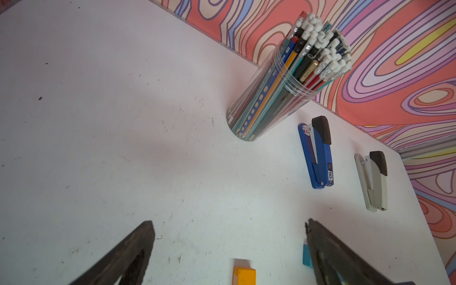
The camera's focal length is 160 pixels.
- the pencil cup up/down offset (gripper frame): Up: 41 mm.
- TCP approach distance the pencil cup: 156 mm.
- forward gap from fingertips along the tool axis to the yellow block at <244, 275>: 49 mm.
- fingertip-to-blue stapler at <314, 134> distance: 339 mm.
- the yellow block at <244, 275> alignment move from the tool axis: Right: 21 mm and down: 154 mm.
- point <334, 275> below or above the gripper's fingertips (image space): Below.
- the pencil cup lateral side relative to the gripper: Right.
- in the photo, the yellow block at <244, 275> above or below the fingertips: Below.
